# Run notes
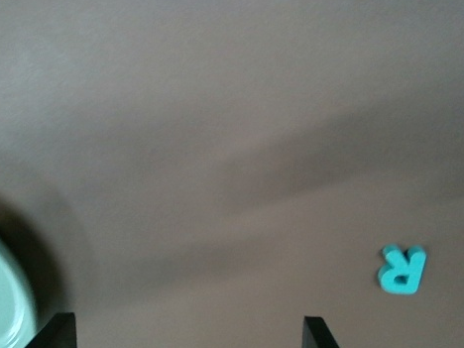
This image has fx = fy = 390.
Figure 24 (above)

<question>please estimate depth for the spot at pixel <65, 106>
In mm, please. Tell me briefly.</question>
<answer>Close to 239mm.</answer>
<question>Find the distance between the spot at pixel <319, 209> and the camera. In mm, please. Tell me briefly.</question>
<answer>Around 254mm.</answer>
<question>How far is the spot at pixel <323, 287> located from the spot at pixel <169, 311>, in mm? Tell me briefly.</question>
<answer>Estimated: 118mm.</answer>
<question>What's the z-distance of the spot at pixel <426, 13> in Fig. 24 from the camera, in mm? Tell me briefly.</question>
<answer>Approximately 210mm.</answer>
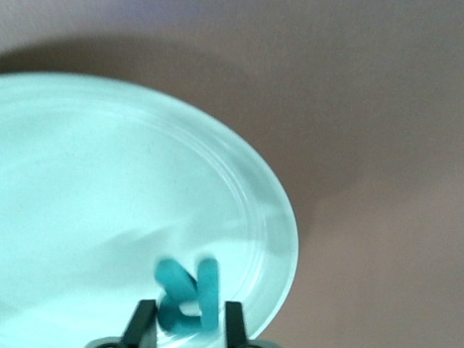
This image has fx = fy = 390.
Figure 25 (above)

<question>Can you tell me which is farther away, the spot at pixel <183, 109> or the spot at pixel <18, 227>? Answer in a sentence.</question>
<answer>The spot at pixel <18, 227> is deeper.</answer>
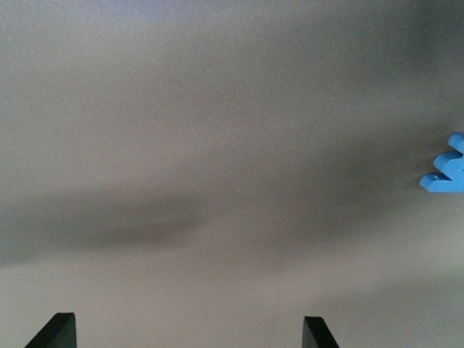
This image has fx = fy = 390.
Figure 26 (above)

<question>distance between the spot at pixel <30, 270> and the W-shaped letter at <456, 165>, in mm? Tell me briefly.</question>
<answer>Around 258mm.</answer>
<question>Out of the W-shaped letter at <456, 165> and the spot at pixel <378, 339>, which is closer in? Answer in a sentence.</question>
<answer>The W-shaped letter at <456, 165> is nearer.</answer>
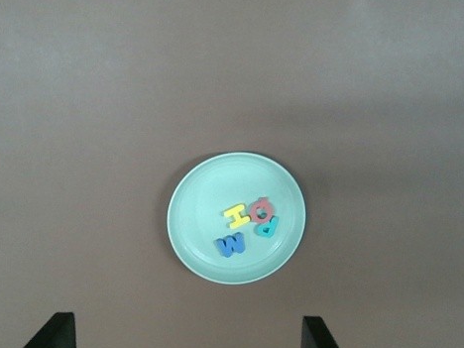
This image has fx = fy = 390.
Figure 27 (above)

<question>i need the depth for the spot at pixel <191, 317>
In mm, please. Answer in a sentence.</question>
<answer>It's roughly 603mm from the lens.</answer>
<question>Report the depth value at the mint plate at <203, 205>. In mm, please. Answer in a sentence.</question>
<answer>It's roughly 562mm from the lens.</answer>
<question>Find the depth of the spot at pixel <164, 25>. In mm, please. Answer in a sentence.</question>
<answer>The camera is 506mm from the spot at pixel <164, 25>.</answer>
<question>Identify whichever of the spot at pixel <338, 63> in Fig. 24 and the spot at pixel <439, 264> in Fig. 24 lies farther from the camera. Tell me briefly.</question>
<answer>the spot at pixel <439, 264> in Fig. 24</answer>
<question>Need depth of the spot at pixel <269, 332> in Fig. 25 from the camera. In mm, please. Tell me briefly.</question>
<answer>262mm from the camera.</answer>
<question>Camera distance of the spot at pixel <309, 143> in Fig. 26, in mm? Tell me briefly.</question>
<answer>Close to 211mm.</answer>
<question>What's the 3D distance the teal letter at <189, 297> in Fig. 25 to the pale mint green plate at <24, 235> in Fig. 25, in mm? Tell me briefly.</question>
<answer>Looks like 89mm.</answer>
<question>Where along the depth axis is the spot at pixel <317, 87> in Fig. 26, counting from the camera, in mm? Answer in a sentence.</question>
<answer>The camera is 195mm from the spot at pixel <317, 87> in Fig. 26.</answer>
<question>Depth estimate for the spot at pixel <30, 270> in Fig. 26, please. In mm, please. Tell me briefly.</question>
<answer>Somewhere near 207mm.</answer>
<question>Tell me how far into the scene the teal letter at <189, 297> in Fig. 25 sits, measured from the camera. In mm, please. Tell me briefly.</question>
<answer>143mm.</answer>
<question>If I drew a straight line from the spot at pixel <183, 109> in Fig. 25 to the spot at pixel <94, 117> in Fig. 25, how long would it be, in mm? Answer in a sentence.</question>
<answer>That's roughly 41mm.</answer>
